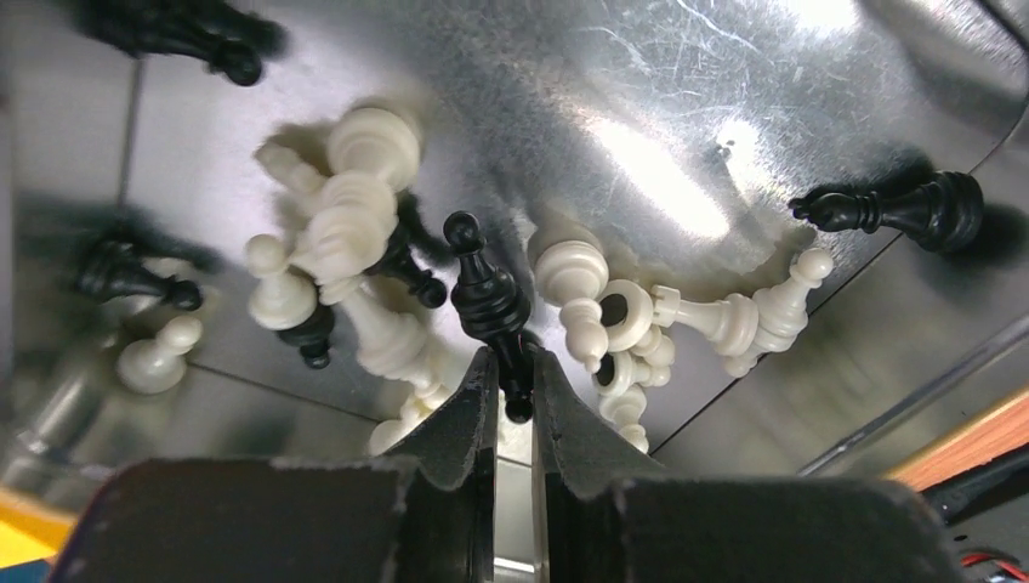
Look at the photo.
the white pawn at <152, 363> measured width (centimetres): 1.4
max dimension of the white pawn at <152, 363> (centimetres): 2.4
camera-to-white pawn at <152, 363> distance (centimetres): 14.1
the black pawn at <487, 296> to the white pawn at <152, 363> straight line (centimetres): 9.5
